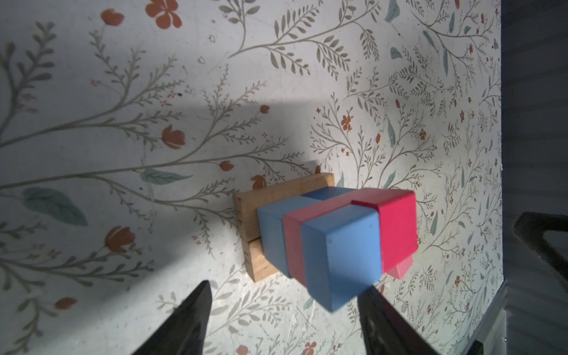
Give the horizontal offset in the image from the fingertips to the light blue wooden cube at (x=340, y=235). Roughly 2.1 cm to the right for the light blue wooden cube at (x=340, y=235).
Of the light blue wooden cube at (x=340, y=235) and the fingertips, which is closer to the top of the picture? The light blue wooden cube at (x=340, y=235) is closer to the top edge than the fingertips.
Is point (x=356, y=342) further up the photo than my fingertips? No.
